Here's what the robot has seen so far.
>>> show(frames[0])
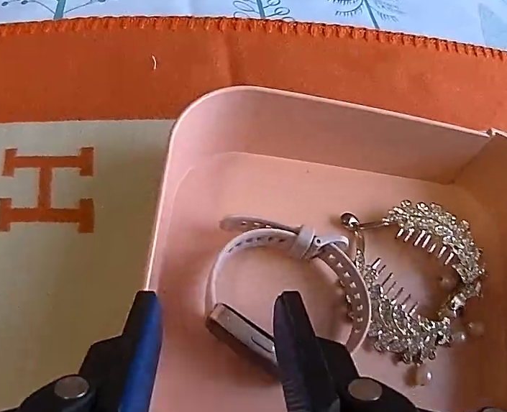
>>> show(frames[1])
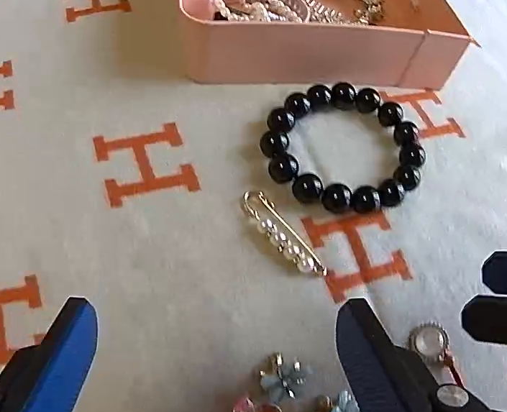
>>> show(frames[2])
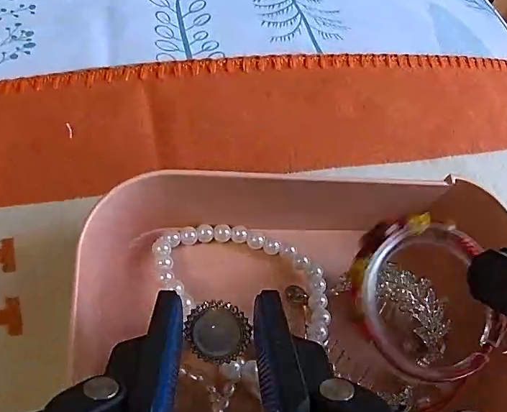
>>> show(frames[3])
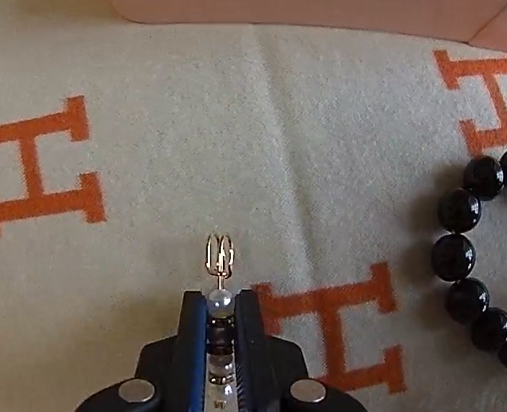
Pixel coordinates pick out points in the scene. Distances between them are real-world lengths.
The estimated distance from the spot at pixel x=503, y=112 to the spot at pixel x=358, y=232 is 81 millimeters.
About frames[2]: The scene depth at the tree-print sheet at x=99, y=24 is 242 millimeters.
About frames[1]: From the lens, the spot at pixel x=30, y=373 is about 80 millimeters away.
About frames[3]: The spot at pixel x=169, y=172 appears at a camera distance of 146 millimeters.
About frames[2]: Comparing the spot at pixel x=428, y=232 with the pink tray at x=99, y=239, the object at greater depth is the spot at pixel x=428, y=232.
